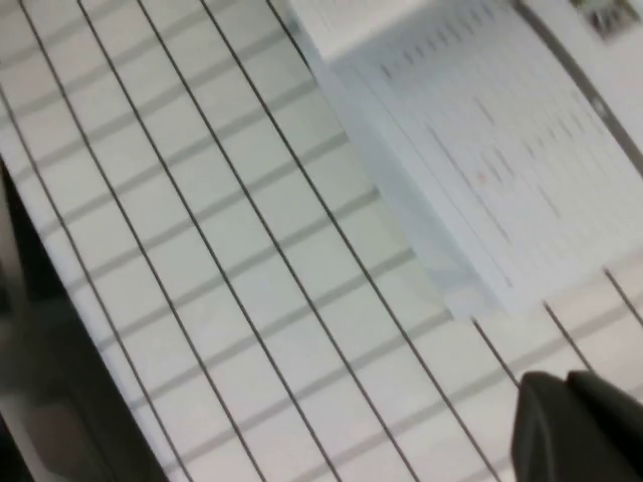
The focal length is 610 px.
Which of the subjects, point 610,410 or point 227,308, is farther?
point 227,308

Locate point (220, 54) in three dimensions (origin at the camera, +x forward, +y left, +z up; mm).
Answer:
(431, 70, 140)

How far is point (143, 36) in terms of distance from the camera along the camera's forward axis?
0.443 m

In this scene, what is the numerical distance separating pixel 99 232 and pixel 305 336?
16.3 cm

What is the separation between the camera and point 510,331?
385 millimetres

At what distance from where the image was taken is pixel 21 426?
1.358 ft

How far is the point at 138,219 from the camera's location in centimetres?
42.5

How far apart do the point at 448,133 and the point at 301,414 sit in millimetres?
203

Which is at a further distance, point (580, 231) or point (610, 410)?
point (580, 231)

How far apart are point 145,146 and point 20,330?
0.153m

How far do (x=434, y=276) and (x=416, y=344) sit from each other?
4.5 cm

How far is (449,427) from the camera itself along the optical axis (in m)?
0.382

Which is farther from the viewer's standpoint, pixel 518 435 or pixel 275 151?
pixel 275 151

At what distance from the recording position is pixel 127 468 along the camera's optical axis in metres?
0.400

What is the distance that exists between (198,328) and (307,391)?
0.084m

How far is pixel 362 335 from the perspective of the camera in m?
0.397

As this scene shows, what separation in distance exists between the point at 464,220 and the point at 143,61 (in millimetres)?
253

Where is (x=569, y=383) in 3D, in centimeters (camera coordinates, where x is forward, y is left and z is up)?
(10.9, -4.4, -2.3)

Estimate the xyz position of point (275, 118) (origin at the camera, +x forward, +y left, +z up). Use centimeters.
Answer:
(41.8, 3.0, 9.3)

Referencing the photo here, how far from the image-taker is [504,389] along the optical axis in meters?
0.380

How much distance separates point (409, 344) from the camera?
15.44 inches
